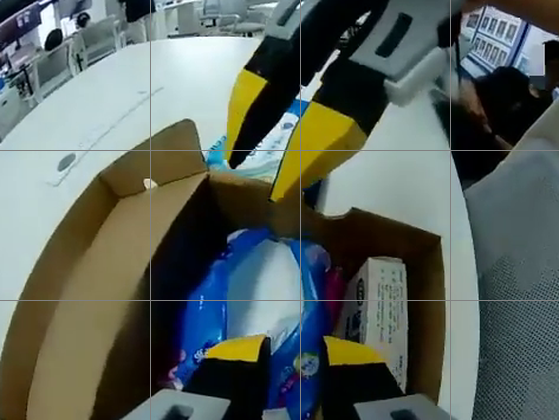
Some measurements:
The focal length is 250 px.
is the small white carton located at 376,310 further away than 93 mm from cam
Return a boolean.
true

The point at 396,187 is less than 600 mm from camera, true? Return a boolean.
true

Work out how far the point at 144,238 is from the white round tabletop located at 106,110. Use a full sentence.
Measured point to point, the point at 144,238 and the white round tabletop located at 106,110 are 425 mm apart.

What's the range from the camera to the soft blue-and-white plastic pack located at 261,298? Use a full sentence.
From the viewpoint of this photo, the soft blue-and-white plastic pack located at 261,298 is 142 mm away.

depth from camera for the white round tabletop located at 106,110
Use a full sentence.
The scene depth at the white round tabletop located at 106,110 is 382 mm.

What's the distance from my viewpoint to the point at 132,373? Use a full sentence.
In camera coordinates, the point at 132,373 has a depth of 93 mm.

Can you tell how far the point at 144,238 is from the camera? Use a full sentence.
The depth of the point at 144,238 is 132 mm.

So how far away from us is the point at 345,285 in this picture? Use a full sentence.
From where the picture was taken, the point at 345,285 is about 166 mm away.

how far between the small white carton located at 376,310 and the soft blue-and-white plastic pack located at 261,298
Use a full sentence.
From the small white carton located at 376,310 to the soft blue-and-white plastic pack located at 261,298 it is 68 mm.

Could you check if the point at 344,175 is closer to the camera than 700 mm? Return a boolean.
true

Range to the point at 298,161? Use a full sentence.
In camera coordinates, the point at 298,161 has a depth of 98 mm.

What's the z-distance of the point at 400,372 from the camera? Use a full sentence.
The point at 400,372 is at a depth of 102 mm.

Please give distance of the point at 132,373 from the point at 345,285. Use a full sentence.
The point at 345,285 lies at a distance from the point at 132,373 of about 148 mm.

